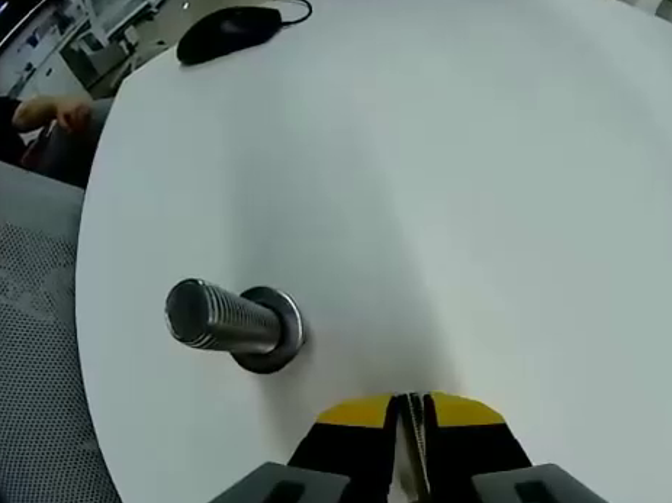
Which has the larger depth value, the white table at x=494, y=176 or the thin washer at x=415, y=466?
the white table

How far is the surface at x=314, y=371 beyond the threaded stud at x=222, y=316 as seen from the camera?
1.9 in

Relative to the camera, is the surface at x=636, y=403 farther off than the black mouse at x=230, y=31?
no

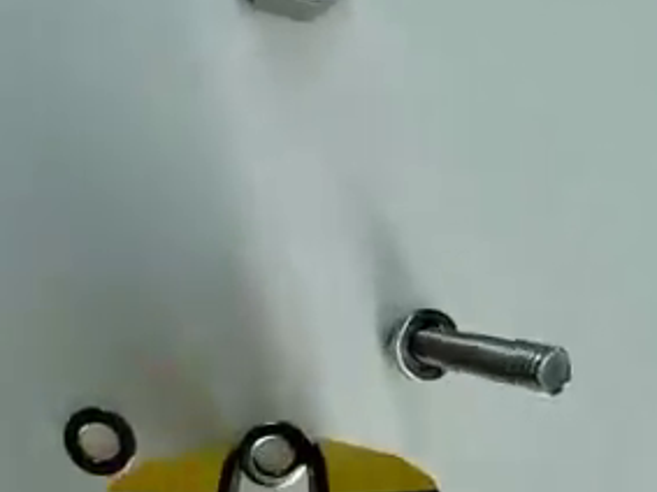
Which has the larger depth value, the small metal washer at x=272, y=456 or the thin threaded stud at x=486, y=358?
the small metal washer

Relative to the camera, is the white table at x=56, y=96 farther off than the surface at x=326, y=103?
no

